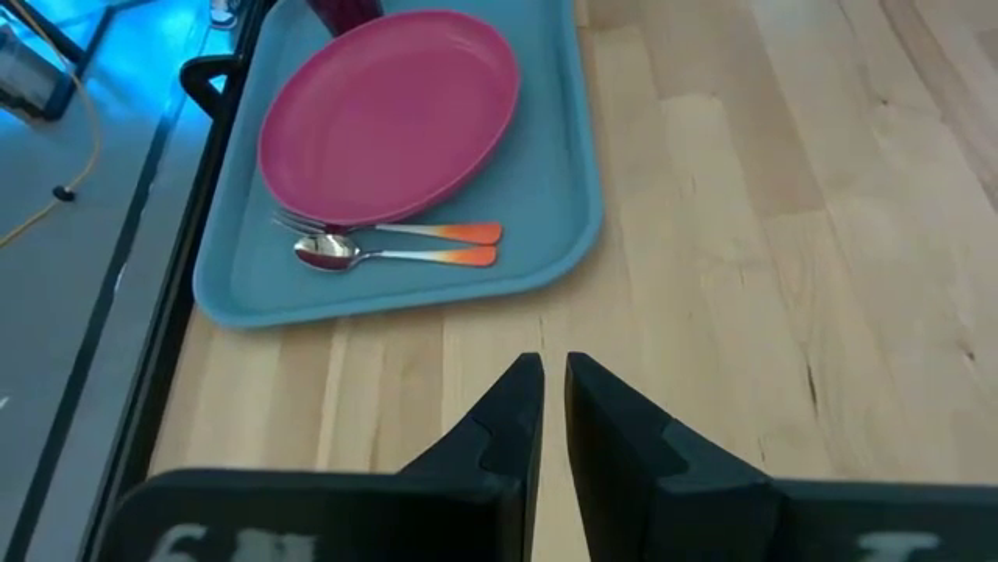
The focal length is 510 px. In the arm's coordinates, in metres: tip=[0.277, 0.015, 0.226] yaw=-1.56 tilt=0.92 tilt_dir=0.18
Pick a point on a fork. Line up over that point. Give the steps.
Fork: at (467, 233)
Going straight down, the gripper lands at: (607, 517)
Error right in the image ≈ -0.089 m
Error up in the image ≈ 0.211 m
Image right, in the arm's axes = (cos(yaw), sin(yaw)) = (cos(-1.56), sin(-1.56)) = (0.011, -1.000)
Image up, in the arm's axes = (-sin(yaw), cos(yaw)) = (1.000, 0.011)
Move = error right × image right + error up × image up = -0.089 × (0.011, -1.000) + 0.211 × (1.000, 0.011) = (0.210, 0.091) m
Goal = tip + move = (0.277, 0.015) + (0.210, 0.091) = (0.487, 0.106) m
Distance to move = √(0.210² + 0.091²) = 0.229 m
Lined up already (within 0.02 m)? 0.229 ≥ 0.02, so no
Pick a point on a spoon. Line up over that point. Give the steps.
Spoon: at (329, 253)
Going straight down, the gripper lands at: (607, 517)
Error right in the image ≈ -0.202 m
Error up in the image ≈ 0.201 m
Image right, in the arm's axes = (cos(yaw), sin(yaw)) = (cos(-1.56), sin(-1.56)) = (0.011, -1.000)
Image up, in the arm's axes = (-sin(yaw), cos(yaw)) = (1.000, 0.011)
Move = error right × image right + error up × image up = -0.202 × (0.011, -1.000) + 0.201 × (1.000, 0.011) = (0.199, 0.204) m
Goal = tip + move = (0.277, 0.015) + (0.199, 0.204) = (0.476, 0.219) m
Distance to move = √(0.199² + 0.204²) = 0.285 m
Lined up already (within 0.02 m)? 0.285 ≥ 0.02, so no
